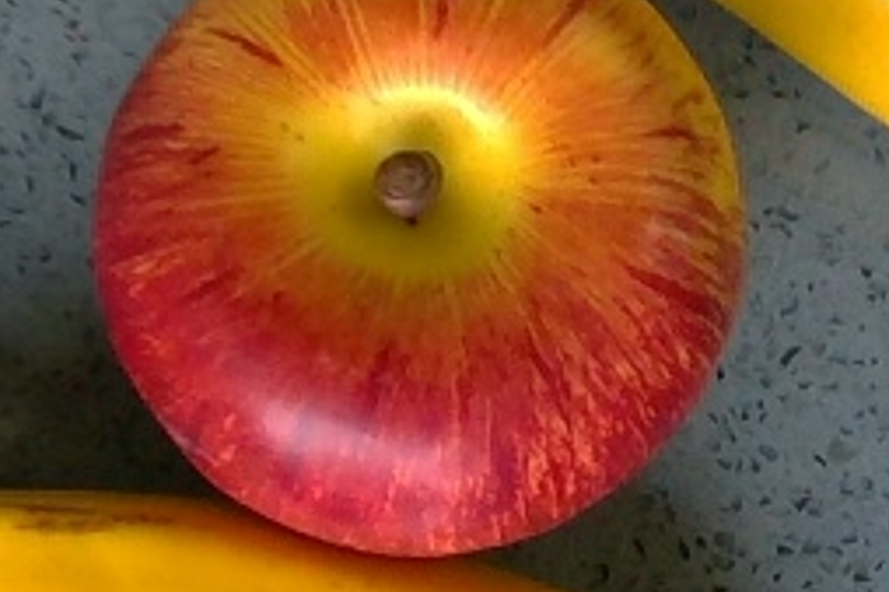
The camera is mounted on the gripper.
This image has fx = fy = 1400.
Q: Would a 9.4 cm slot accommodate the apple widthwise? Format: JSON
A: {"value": true}
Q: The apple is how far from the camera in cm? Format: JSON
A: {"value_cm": 14.1}
